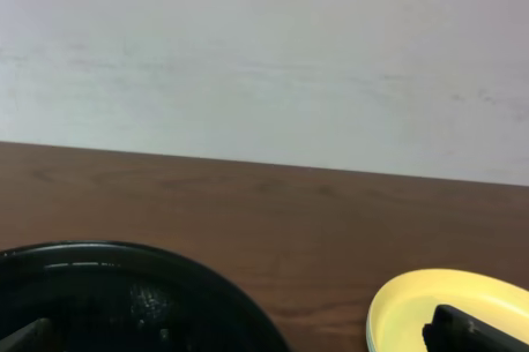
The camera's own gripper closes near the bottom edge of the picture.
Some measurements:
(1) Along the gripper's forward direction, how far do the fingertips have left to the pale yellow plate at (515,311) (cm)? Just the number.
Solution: 19.2
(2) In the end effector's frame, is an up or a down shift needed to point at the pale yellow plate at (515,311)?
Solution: down
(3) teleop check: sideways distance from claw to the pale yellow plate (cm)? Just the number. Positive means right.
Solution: +25.0
